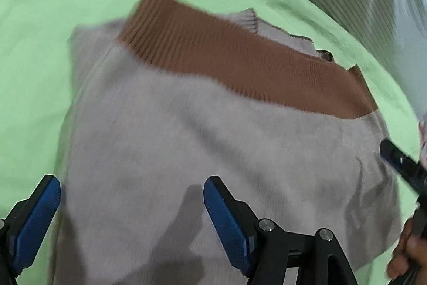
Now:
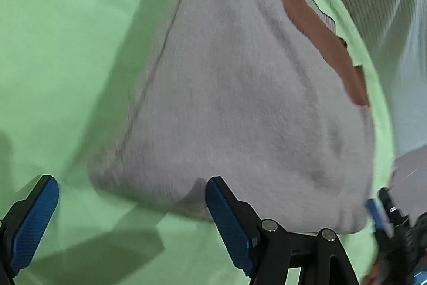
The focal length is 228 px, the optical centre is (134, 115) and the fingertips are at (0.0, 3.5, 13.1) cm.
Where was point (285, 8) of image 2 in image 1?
[227, 85]
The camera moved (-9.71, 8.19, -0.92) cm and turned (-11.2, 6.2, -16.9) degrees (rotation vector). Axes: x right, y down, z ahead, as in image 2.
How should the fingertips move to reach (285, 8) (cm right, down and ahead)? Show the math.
Same point in image 1: (227, 85)
Lens distortion: too large to triangulate
Depth by eye ≈ 19.1 cm
Right of the camera ≈ 16.8 cm
Down from the camera ≈ -11.8 cm
Offset = (right, down, depth) - fingertips = (16.8, -11.8, 19.1) - (0.0, 3.5, 13.1) = (16.8, -15.3, 6.0) cm
Between the fingers? no
